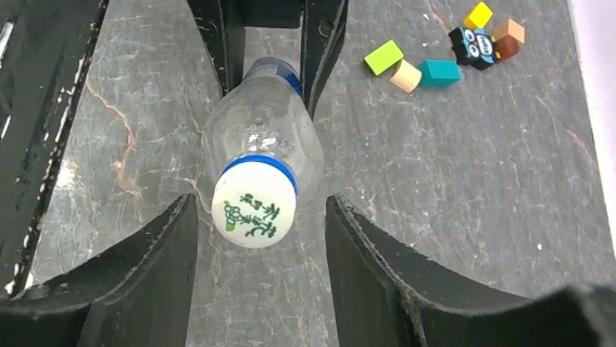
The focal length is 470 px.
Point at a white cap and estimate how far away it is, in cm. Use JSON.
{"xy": [255, 207], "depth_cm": 16.6}
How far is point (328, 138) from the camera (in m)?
0.489
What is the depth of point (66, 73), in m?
0.394
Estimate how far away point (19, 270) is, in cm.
33.5
